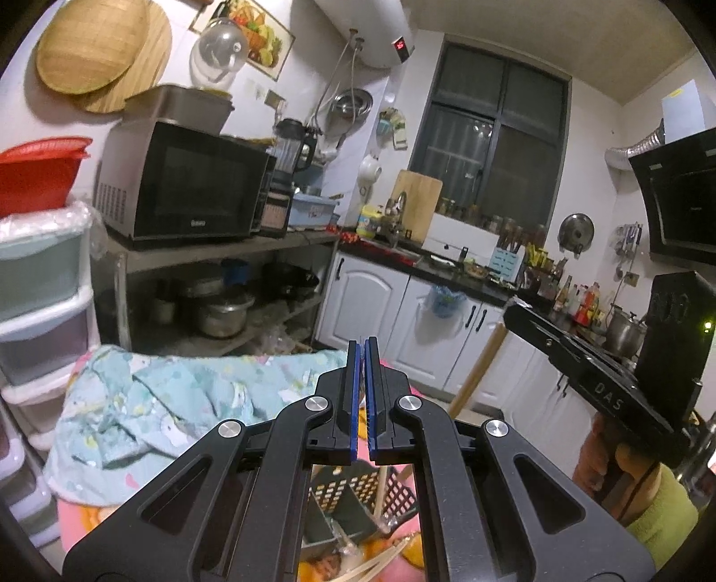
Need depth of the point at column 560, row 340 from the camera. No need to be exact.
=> roughly 14 centimetres
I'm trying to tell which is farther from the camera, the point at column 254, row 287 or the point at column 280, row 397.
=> the point at column 254, row 287
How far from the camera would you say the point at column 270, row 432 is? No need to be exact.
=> roughly 7 centimetres
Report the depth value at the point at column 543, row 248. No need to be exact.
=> roughly 164 centimetres
